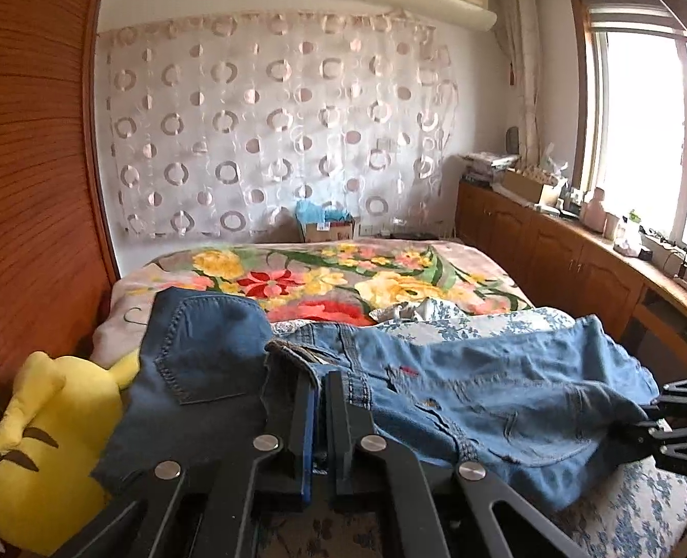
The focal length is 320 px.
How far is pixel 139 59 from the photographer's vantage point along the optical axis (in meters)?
1.26

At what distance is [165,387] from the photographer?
253 millimetres

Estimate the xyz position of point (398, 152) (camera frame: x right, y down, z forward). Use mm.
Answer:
(361, -820, 1909)

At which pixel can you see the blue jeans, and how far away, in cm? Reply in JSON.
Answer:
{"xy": [508, 391], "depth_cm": 21.2}

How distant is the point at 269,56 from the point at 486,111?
4.931ft

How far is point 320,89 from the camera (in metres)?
1.65

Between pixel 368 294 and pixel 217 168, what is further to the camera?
pixel 217 168

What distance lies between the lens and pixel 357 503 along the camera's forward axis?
5.9 cm

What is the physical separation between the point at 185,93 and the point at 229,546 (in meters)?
2.01

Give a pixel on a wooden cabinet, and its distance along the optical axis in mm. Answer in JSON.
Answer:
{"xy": [559, 262], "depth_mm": 1374}

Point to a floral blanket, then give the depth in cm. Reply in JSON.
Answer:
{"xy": [328, 278], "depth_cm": 110.4}

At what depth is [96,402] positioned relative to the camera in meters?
0.35

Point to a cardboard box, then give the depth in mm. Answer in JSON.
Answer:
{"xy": [328, 226], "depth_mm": 1826}

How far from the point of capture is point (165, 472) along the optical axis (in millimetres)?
54

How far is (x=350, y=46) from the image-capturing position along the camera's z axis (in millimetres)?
1554

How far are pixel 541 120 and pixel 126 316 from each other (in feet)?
7.89

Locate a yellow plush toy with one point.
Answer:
(46, 447)

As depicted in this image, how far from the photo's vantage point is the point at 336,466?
0.218 feet

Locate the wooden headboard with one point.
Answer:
(5, 216)

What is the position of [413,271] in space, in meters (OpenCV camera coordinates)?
(0.274, -0.031, 1.216)

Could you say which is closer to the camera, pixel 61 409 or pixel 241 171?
pixel 61 409

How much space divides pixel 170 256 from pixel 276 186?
3.026 feet

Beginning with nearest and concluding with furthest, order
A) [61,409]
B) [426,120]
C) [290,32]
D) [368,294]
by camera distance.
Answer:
[61,409], [368,294], [290,32], [426,120]
